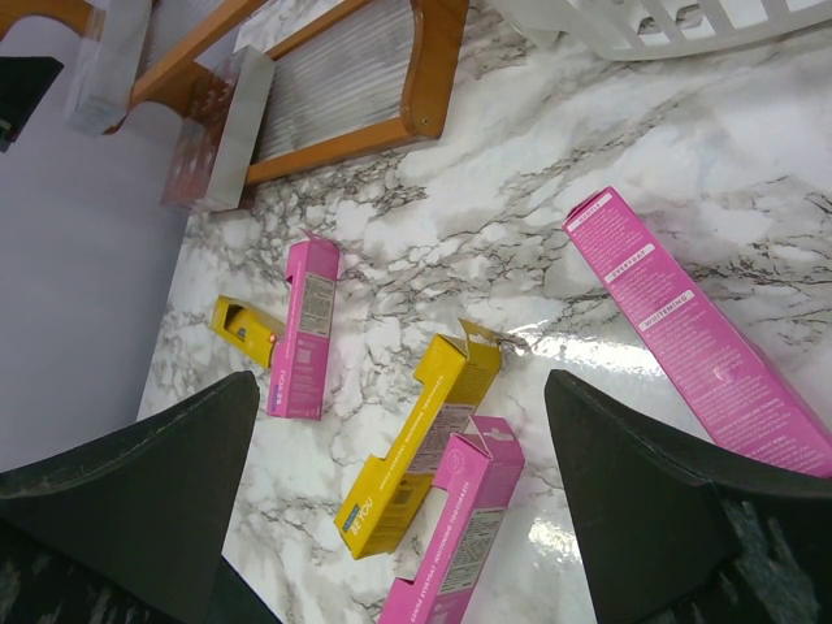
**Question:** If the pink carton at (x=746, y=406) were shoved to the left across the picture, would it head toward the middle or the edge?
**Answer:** The middle

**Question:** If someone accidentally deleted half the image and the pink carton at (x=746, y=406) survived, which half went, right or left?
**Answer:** Left

